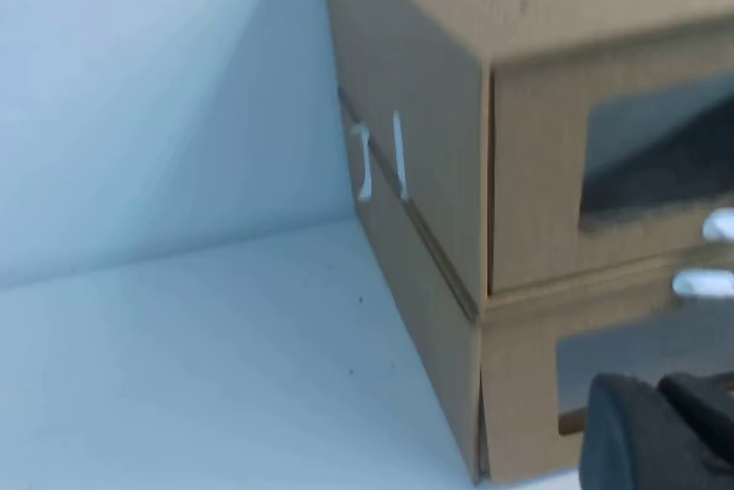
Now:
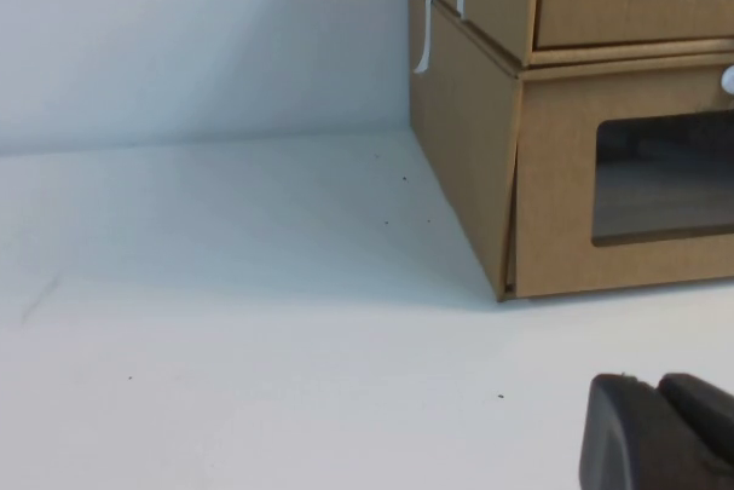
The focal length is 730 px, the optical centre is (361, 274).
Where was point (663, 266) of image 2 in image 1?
hidden
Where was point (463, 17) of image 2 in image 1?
[406, 194]
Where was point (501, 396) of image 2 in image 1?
out of view
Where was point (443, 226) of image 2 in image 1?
[407, 372]
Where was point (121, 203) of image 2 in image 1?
[75, 371]
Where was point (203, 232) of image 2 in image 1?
[167, 408]
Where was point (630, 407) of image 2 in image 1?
on the gripper
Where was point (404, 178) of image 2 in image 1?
[360, 299]
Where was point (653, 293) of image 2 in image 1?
hidden
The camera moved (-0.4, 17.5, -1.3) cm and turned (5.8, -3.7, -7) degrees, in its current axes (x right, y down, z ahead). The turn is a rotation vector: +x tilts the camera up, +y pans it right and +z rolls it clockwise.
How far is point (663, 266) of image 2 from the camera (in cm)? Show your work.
In image 1: hidden, so can't triangulate
Estimated depth: about 46.2 cm
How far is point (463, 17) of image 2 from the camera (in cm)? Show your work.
In image 1: (406, 194)
Lens distortion: small
With the camera's turn undone = (406, 194) rotated by (-5.8, 3.7, 7) degrees = (458, 277)
Shift in y = 277 - 17 = 260 px
Pixels from centre = 277 - 274 = 3 px
Depth = (focal length * move down - pixels from centre * move ahead) / shift = (730 * 17.5 - 3 * (-1.3)) / 260 = (12775 - (-3.9)) / 260 = 12778.9 / 260 = 49.1 cm
